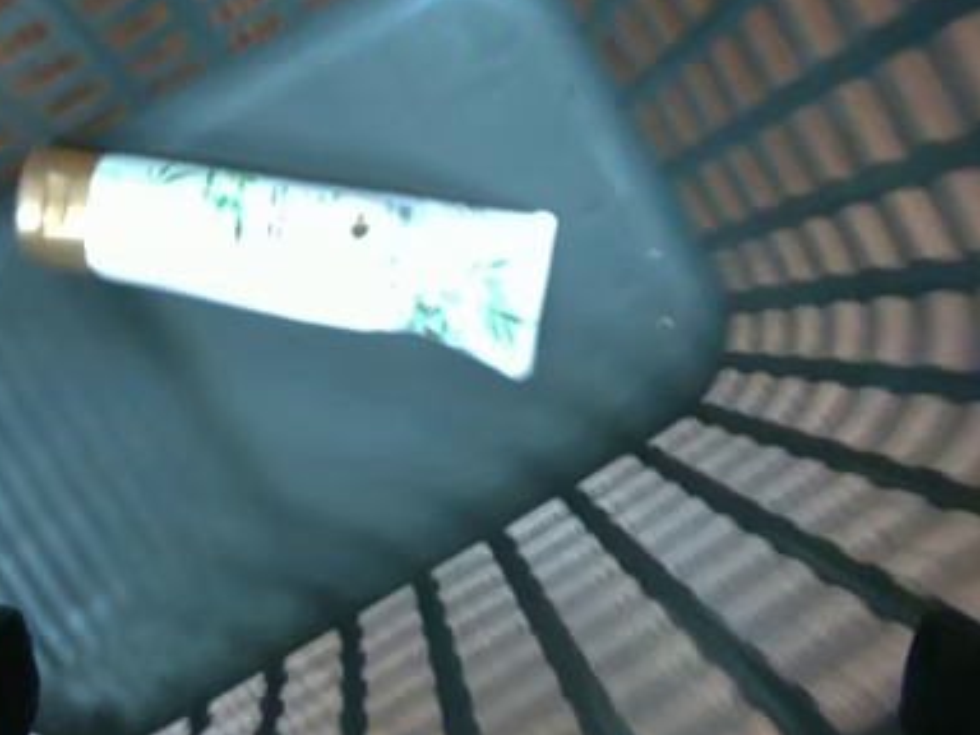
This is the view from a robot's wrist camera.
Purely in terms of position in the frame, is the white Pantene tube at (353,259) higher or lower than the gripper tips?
Higher
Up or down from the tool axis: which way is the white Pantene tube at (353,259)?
Down
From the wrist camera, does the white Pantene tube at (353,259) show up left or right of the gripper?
Left
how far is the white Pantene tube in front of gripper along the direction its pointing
About 247 mm
